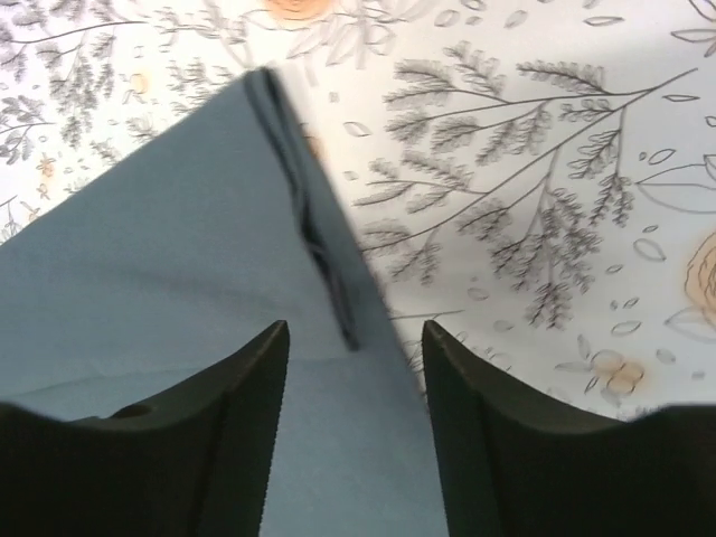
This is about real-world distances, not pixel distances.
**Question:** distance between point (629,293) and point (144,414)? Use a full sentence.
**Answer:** Point (144,414) lies at a distance from point (629,293) of about 144 mm.

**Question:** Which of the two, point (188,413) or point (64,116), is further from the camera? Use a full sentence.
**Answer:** When point (188,413) and point (64,116) are compared by camera distance, the farther is point (64,116).

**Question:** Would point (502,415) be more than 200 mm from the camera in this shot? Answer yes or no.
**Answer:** No.

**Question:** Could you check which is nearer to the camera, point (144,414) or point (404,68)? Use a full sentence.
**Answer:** Between point (144,414) and point (404,68), the one that comes first in depth is point (144,414).

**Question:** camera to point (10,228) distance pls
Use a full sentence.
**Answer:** Looking through the camera, point (10,228) is about 288 mm away.

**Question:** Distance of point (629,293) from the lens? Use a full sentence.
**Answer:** From the viewpoint of this photo, point (629,293) is 143 mm away.

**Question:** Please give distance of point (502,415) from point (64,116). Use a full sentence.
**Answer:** Point (64,116) lies at a distance from point (502,415) of about 264 mm.

